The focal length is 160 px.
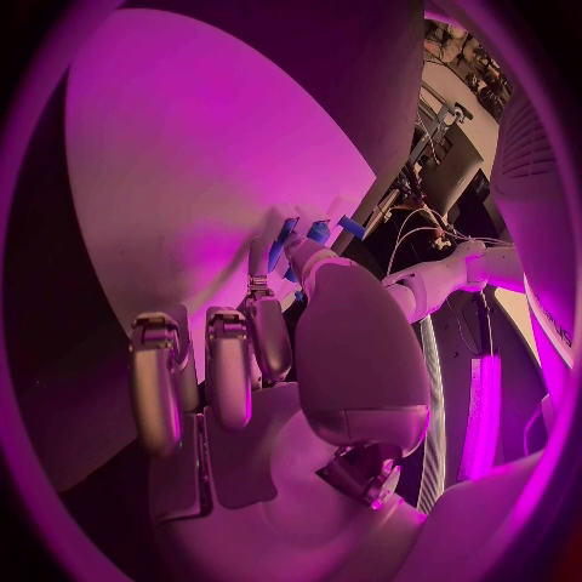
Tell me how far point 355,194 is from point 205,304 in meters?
0.26

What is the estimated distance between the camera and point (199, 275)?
0.330 feet

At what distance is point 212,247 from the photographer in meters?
0.09

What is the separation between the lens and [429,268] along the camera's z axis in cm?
32.4

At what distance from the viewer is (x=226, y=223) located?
0.295ft

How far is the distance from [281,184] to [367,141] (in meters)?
0.14

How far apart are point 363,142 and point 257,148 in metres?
0.15

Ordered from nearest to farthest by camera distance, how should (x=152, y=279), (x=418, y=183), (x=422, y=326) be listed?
1. (x=152, y=279)
2. (x=418, y=183)
3. (x=422, y=326)

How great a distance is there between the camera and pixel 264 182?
0.298 ft

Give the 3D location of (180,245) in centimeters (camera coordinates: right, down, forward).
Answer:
(-5.5, -1.9, 7.3)

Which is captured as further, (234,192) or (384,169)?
(384,169)

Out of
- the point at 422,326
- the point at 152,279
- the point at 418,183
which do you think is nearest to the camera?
the point at 152,279

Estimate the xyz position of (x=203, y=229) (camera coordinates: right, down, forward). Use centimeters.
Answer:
(-4.5, -2.6, 7.9)

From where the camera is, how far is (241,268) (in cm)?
13.8

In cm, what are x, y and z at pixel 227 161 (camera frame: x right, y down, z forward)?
(-2.7, -4.8, 6.3)

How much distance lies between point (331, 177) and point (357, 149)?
4.7cm

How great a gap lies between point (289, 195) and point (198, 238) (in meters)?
0.07

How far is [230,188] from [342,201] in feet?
0.55

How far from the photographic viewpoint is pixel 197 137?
1.80 inches

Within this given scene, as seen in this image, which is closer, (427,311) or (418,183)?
(427,311)

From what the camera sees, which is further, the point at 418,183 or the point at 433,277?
the point at 418,183

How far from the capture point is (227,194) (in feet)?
0.25

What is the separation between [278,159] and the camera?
85mm
